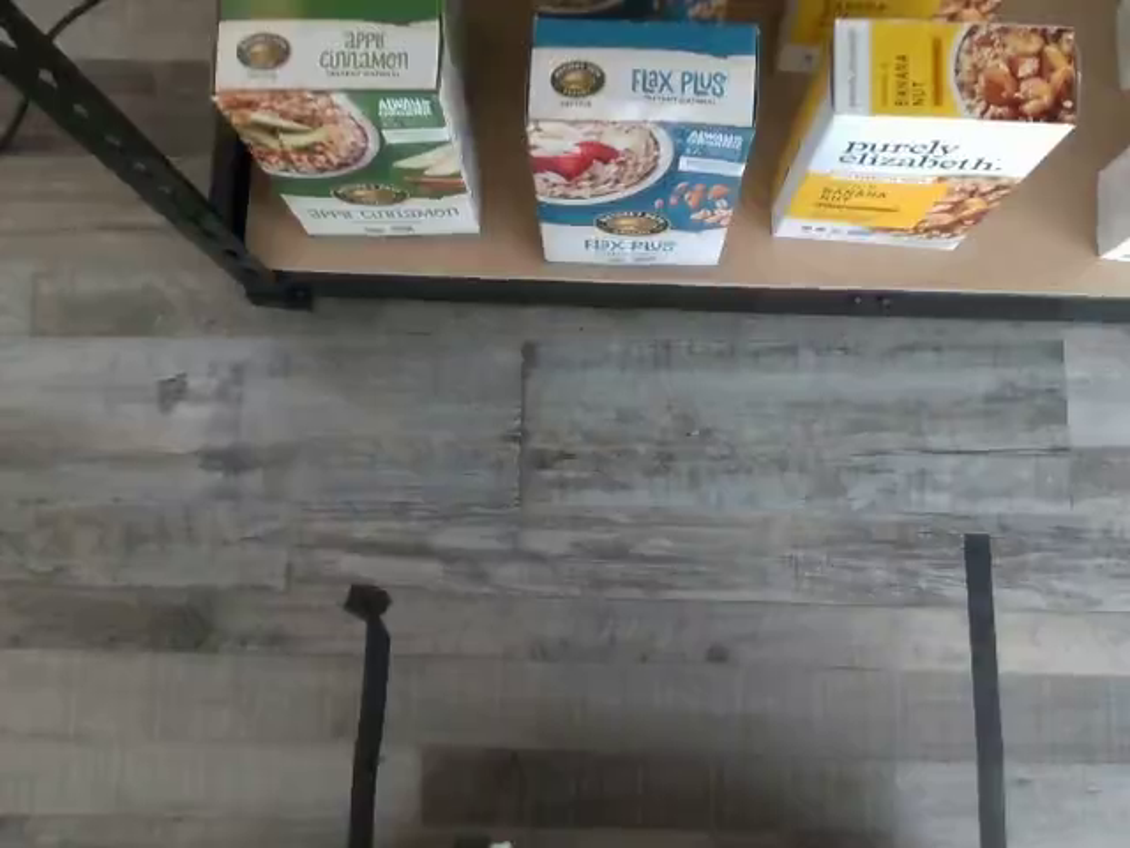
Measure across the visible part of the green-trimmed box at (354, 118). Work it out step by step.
Actual size ≈ 13.8 cm
Edges: (223, 118), (465, 118)
Apparent size = 465 − 223 = 242 px
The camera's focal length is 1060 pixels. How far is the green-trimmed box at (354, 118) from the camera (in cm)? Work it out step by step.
Distance from the camera = focal length × actual size / apparent size = 1060 × 13.8 / 242 = 60.4 cm
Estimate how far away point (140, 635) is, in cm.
82.5
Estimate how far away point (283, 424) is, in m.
0.843
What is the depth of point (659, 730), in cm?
79.8
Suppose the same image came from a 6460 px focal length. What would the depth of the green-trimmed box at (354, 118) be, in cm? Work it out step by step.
Distance from the camera = focal length × actual size / apparent size = 6460 × 13.8 / 242 = 368.4 cm
